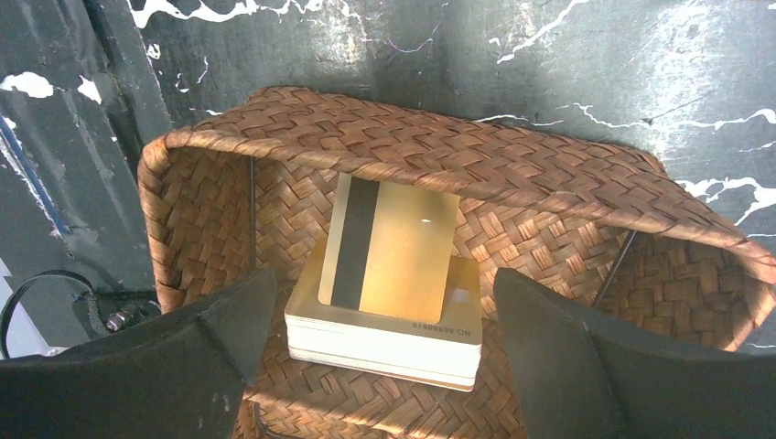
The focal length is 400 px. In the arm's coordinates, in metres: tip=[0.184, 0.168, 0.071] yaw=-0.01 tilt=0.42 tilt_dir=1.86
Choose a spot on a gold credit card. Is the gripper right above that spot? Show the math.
Gold credit card: pixel (392, 232)
Going straight down, the gripper lands at: (377, 239)
Gap right in the picture ≈ 0.007 m
Gap up in the picture ≈ 0.002 m
Picture right, in the arm's axes = (cos(yaw), sin(yaw)) = (cos(-0.01), sin(-0.01)) = (1.000, -0.010)
Picture up, in the arm's axes = (-sin(yaw), cos(yaw)) = (0.010, 1.000)
Move = gap right * picture right + gap up * picture up = 0.007 * (1.000, -0.010) + 0.002 * (0.010, 1.000) = (0.007, 0.002) m
New position = tip + move = (0.184, 0.168) + (0.007, 0.002) = (0.191, 0.170) m
Length of the move = sqrt(0.007^2 + 0.002^2) = 0.007 m
Lined up (within 0.02 m)? 0.007 < 0.02, so yes
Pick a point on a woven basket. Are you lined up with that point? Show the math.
Woven basket: pixel (238, 174)
Going straight down, the gripper lands at: (377, 239)
Gap right in the picture ≈ -0.068 m
Gap up in the picture ≈ 0.019 m
Picture right, in the arm's axes = (cos(yaw), sin(yaw)) = (cos(-0.01), sin(-0.01)) = (1.000, -0.010)
Picture up, in the arm's axes = (-sin(yaw), cos(yaw)) = (0.010, 1.000)
Move = gap right * picture right + gap up * picture up = -0.068 * (1.000, -0.010) + 0.019 * (0.010, 1.000) = (-0.068, 0.020) m
New position = tip + move = (0.184, 0.168) + (-0.068, 0.020) = (0.116, 0.188) m
Length of the move = sqrt((-0.068)^2 + 0.020^2) = 0.071 m
Lined up (within 0.02 m)? 0.071 >= 0.02, so no
